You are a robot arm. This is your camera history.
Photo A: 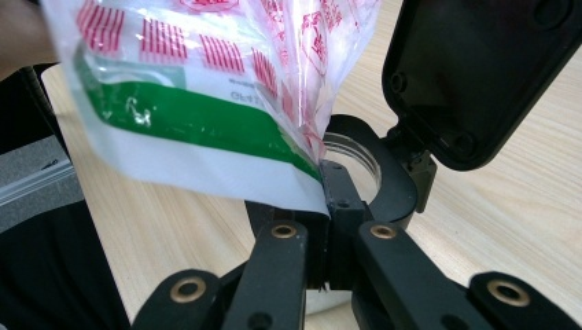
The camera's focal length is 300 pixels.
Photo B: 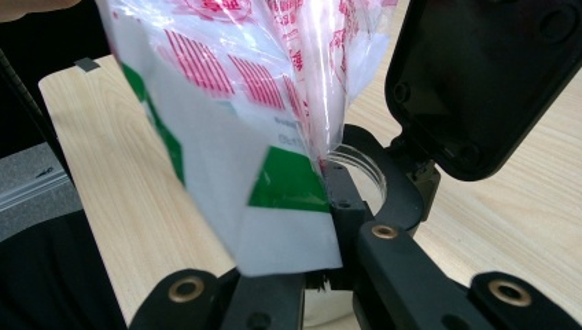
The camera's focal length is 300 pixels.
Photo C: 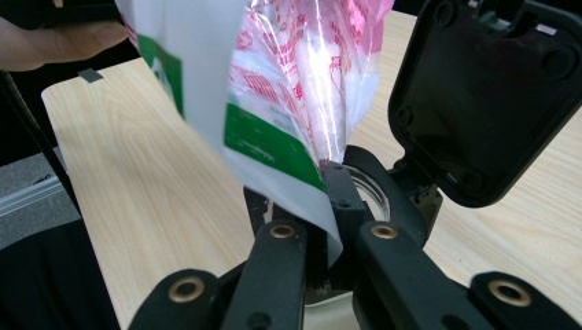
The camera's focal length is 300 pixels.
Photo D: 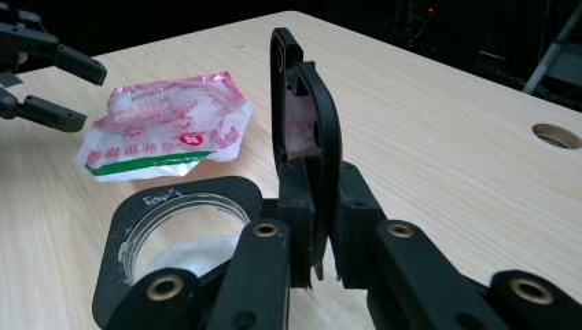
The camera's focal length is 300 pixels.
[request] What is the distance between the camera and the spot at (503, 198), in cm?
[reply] 27.1 centimetres
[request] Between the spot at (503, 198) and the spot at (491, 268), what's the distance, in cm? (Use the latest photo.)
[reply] 8.3 centimetres
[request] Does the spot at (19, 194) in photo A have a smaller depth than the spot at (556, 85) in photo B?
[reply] no
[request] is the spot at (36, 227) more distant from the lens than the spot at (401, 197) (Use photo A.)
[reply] yes
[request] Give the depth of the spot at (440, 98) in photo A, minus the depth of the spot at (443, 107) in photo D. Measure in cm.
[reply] -25.8 centimetres
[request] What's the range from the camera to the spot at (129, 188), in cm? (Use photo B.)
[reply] 25.9 centimetres
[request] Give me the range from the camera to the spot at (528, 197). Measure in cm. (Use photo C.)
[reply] 23.9 centimetres
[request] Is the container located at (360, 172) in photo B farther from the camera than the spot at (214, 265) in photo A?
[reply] no
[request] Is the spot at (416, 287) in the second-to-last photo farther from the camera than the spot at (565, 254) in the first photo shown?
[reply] no
